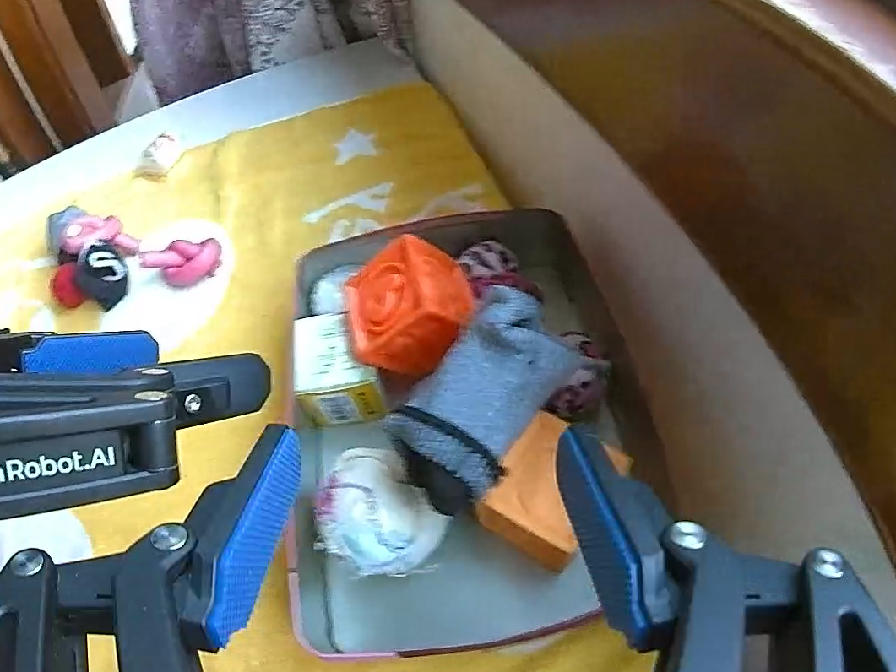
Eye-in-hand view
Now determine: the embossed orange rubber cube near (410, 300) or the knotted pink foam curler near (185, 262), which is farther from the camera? The knotted pink foam curler.
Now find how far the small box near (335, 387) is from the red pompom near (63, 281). Around 0.306 metres.
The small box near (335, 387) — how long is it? Around 0.066 metres.
